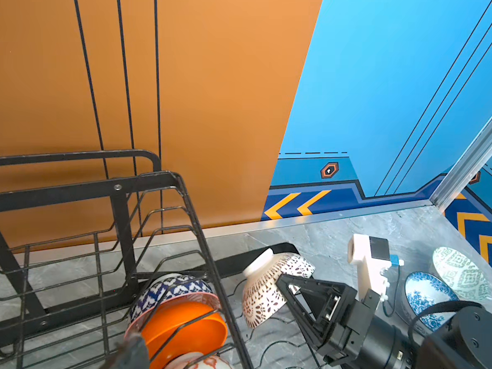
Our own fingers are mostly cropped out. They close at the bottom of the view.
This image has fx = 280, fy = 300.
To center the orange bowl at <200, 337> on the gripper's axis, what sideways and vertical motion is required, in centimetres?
Left 10.1 centimetres, down 21.2 centimetres
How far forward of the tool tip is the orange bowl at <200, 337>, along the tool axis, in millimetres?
About 171 millimetres
